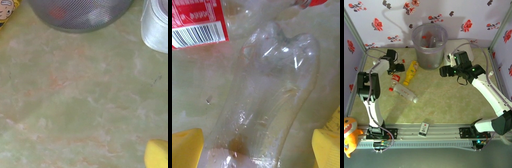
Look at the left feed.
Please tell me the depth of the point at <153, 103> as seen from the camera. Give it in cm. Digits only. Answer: 33.8
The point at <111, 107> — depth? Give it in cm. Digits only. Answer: 34.2
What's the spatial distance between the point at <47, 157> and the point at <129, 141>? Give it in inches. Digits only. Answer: 5.1
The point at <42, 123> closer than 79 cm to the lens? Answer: Yep.
